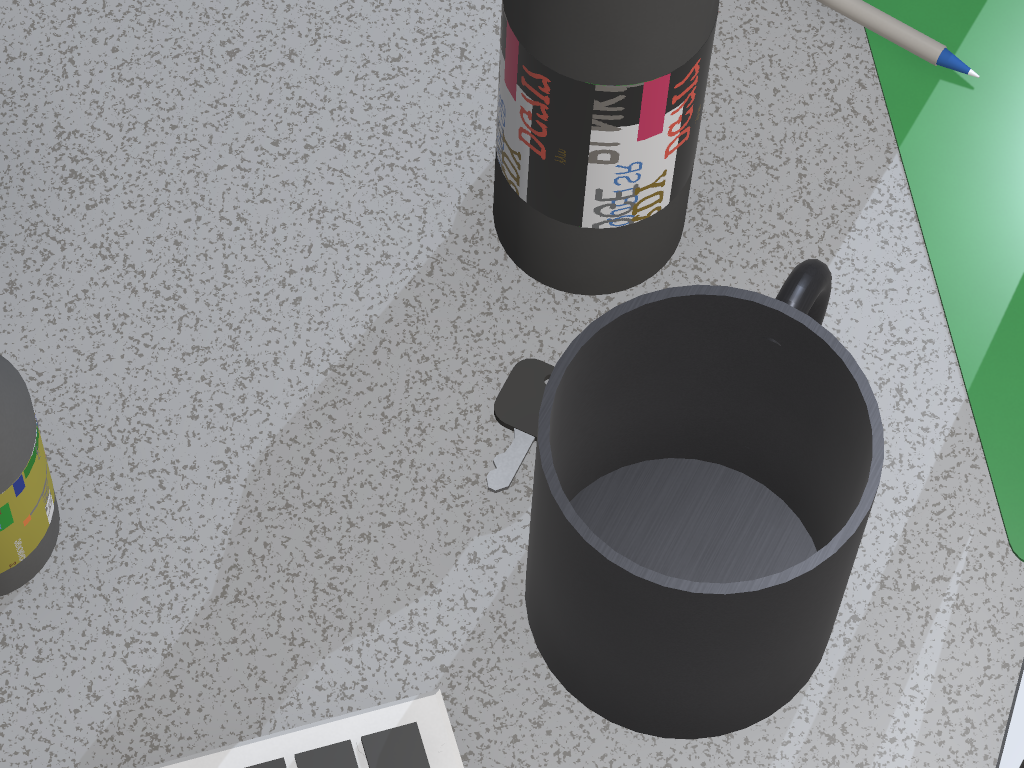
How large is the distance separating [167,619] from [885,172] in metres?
0.27

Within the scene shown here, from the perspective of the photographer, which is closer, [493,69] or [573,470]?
[573,470]

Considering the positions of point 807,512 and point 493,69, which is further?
point 493,69

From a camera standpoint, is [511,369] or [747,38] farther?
[747,38]

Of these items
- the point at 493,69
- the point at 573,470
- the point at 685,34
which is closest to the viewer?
the point at 685,34

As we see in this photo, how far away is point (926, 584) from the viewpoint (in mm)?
845

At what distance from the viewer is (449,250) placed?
2.930 ft

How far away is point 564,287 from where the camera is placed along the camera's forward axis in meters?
0.89

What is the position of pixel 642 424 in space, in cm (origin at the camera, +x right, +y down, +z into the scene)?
(3.8, 1.2, 83.4)

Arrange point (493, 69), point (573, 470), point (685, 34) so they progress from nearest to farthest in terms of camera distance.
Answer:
1. point (685, 34)
2. point (573, 470)
3. point (493, 69)

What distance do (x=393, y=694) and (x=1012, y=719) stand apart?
175 millimetres

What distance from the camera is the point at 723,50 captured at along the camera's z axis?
3.055ft

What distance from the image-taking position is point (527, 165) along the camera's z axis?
83.8 cm

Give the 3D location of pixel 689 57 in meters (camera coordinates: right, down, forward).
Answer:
(0.049, -0.089, 0.789)

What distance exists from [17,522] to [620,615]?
0.17 meters

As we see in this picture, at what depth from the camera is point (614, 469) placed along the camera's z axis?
854mm

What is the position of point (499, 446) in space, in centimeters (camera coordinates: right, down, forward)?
(-0.4, 1.9, 86.2)

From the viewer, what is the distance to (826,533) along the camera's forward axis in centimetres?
82.9

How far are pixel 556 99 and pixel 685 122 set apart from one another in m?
0.04

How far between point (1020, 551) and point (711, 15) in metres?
0.19

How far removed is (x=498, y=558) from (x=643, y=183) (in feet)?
0.39

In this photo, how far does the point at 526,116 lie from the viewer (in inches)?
32.16

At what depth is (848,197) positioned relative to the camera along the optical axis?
0.91 m
